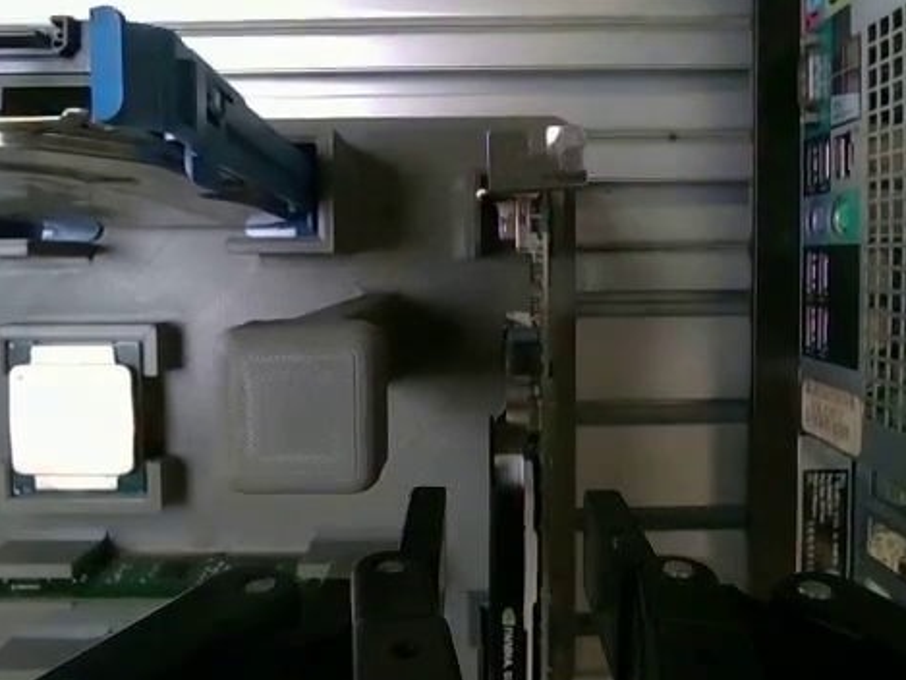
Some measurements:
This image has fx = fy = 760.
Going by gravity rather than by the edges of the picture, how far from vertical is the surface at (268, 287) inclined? 89°
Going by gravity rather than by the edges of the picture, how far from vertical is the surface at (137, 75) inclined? 13°
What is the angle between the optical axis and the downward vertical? 5°
